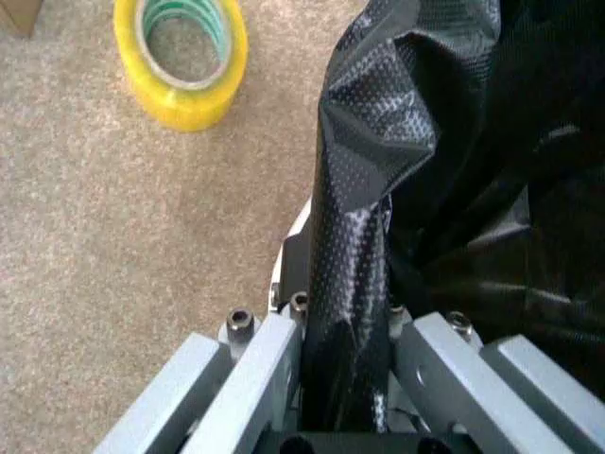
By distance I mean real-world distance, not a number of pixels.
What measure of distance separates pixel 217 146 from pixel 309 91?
0.434ft

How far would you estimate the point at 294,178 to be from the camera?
1.203ft

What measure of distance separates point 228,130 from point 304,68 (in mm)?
122

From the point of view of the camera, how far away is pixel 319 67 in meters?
0.40

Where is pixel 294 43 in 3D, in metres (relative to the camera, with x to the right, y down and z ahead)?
(-0.007, -0.175, 0.385)

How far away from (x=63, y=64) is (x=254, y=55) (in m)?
0.19

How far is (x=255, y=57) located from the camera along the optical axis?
36.2cm

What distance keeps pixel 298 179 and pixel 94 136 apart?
0.688 feet

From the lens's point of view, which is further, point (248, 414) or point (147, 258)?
point (147, 258)

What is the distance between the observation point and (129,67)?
272mm

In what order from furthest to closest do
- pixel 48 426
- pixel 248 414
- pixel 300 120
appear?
pixel 300 120 > pixel 48 426 > pixel 248 414

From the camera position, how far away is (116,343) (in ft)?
0.91

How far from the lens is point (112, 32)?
29.8 centimetres

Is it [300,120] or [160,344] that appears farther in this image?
[300,120]

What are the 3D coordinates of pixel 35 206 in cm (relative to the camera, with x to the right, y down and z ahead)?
(-22.8, -1.5, 26.0)

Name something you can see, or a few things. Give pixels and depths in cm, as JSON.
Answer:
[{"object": "yellow tape roll", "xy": [181, 60], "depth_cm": 32.5}]

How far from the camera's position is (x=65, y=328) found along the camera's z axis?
0.26 m

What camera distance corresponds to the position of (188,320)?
302mm
